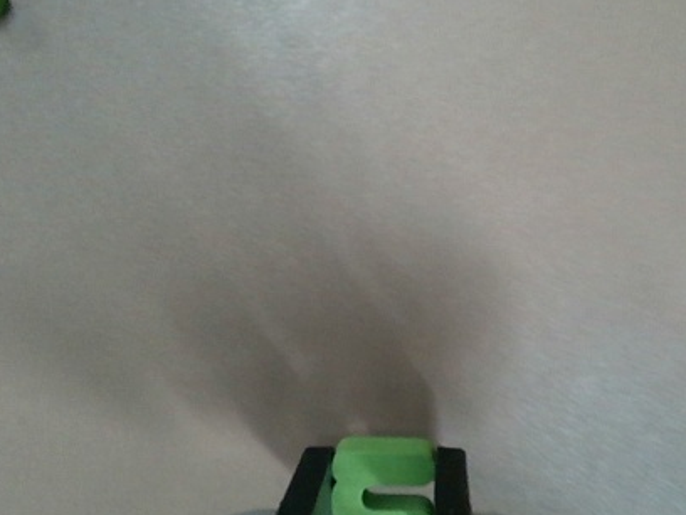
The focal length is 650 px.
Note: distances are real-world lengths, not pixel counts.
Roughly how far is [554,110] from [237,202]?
0.080 metres

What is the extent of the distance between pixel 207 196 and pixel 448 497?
0.089 m

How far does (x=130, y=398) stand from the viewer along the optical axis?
0.567ft

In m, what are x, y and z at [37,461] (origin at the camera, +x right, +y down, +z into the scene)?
(-0.078, 0.053, 0.178)

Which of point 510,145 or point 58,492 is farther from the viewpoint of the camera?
point 58,492

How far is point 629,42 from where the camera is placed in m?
0.148

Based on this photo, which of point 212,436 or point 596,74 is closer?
point 596,74

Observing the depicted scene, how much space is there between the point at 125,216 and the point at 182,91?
0.033 metres

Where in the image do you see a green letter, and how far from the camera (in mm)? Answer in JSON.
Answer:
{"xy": [357, 473], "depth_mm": 150}

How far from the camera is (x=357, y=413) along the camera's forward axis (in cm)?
16.8

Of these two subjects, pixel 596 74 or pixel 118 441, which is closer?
pixel 596 74

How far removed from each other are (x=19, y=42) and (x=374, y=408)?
121mm

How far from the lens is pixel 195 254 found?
0.165 m

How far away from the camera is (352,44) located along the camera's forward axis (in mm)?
154

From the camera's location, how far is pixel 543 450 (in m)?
0.166

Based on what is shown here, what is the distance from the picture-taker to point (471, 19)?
0.494 ft

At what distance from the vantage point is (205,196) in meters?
0.163

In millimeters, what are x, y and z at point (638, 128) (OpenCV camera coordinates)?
(72, -31, 151)
